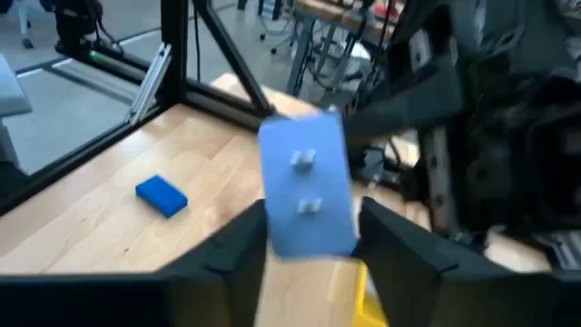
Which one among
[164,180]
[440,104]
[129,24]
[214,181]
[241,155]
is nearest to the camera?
[440,104]

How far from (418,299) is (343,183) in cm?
3.9

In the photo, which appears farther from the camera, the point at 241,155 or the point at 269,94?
the point at 269,94

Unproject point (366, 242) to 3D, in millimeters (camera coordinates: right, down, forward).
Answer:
(25, 27, 97)

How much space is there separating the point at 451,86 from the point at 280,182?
3.85 inches

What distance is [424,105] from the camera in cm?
13.7

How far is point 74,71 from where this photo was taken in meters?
2.02

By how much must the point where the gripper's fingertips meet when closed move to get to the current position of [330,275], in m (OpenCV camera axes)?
(0.042, 0.124, 0.258)

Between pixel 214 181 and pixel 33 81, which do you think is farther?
pixel 33 81

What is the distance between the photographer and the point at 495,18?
14.7cm

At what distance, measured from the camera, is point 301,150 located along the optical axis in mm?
97

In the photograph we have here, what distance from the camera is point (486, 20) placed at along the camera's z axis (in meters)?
0.15

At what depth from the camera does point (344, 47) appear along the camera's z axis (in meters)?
3.04

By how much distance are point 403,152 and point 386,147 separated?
5.8cm

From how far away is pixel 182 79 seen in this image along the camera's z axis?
556 millimetres

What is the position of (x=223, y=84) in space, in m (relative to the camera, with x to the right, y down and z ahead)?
(-0.148, -0.175, 0.665)

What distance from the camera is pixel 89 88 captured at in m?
1.92

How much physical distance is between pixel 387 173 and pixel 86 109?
6.187ft

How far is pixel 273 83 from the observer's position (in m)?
2.53

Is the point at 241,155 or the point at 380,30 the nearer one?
the point at 241,155

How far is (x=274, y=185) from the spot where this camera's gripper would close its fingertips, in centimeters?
2.3

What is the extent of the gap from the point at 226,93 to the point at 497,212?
547mm

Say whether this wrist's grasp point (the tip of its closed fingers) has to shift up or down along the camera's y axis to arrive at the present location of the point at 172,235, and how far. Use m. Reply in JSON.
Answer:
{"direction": "down", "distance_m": 0.072}

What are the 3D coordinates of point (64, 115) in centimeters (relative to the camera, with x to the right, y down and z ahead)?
(-129.0, -26.2, 167.0)

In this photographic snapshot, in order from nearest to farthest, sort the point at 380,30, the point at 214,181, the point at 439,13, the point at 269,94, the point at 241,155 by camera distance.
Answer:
the point at 439,13 → the point at 214,181 → the point at 241,155 → the point at 269,94 → the point at 380,30

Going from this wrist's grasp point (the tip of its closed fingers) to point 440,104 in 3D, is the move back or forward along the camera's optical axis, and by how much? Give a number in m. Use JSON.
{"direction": "forward", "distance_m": 0.028}

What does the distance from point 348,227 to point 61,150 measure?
1807mm
